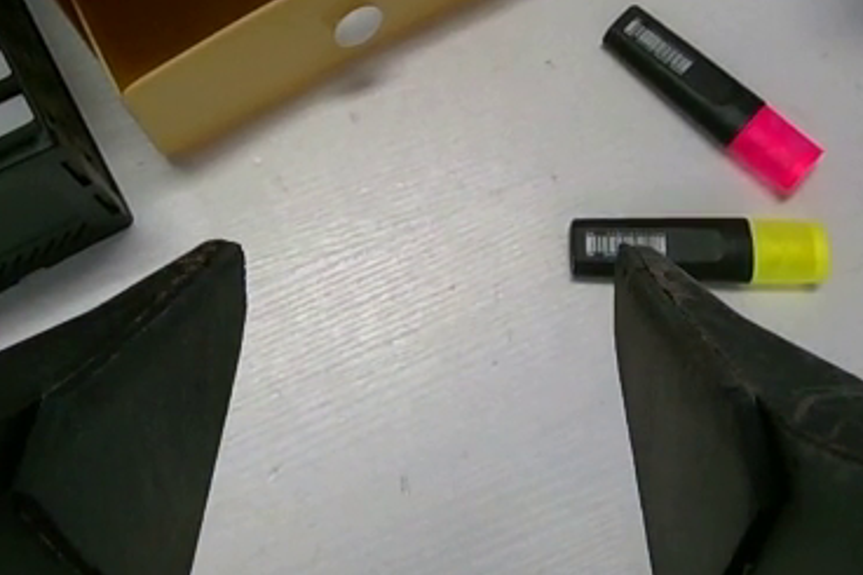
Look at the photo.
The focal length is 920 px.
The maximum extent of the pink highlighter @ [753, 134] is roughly 10 cm.
